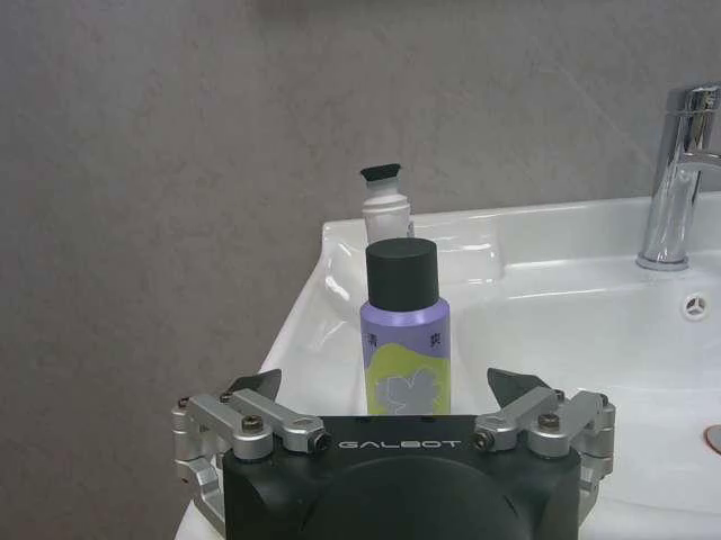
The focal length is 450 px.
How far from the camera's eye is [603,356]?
0.453 m

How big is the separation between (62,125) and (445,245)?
0.492 metres

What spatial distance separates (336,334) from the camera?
1.136 ft

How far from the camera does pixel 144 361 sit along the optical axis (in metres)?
0.646

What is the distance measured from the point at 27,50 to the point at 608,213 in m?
0.713

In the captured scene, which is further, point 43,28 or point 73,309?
point 73,309

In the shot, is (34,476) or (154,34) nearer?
(154,34)

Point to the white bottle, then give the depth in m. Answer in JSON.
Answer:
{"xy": [385, 203], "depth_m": 0.345}

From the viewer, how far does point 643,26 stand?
1.586 feet

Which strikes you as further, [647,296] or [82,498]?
[82,498]

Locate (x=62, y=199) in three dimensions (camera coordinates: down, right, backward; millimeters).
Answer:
(-100, -391, -572)

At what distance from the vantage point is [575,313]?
0.455m

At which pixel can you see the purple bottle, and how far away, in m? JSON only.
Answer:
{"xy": [404, 326], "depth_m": 0.197}

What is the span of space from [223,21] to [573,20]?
1.285 ft

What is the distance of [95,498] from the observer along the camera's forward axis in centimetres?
73.2

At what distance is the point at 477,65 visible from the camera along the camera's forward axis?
1.652ft

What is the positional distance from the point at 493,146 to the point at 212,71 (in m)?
0.345

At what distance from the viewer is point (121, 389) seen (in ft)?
2.175

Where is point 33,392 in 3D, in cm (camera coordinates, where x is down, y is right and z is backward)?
(17.6, -50.1, -66.8)
